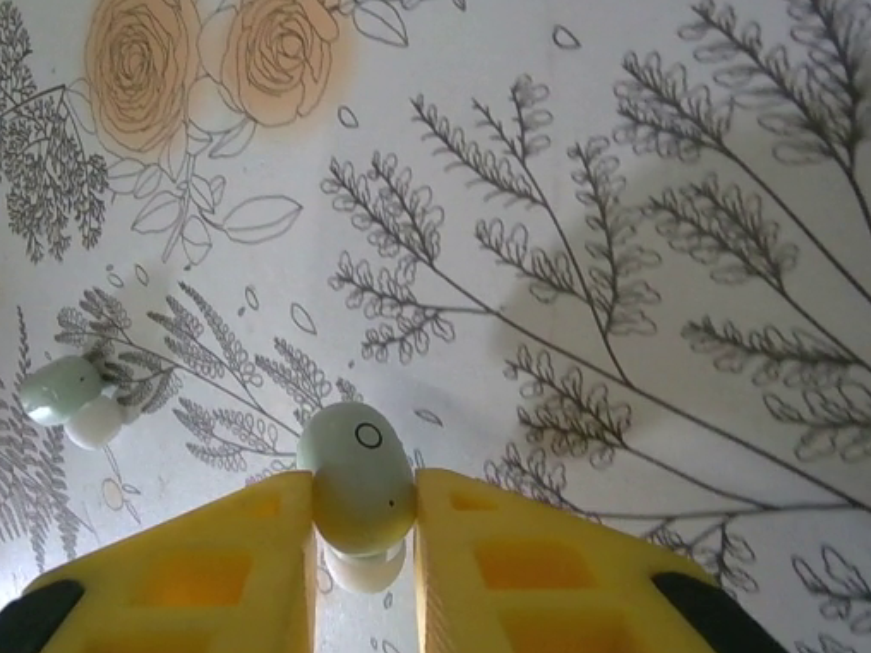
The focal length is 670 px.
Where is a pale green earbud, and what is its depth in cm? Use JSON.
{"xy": [355, 468], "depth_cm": 8.9}
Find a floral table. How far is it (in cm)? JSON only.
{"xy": [575, 95], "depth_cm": 9.0}
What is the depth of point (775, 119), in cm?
7.7
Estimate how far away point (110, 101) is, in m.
0.152
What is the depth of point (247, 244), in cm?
12.9
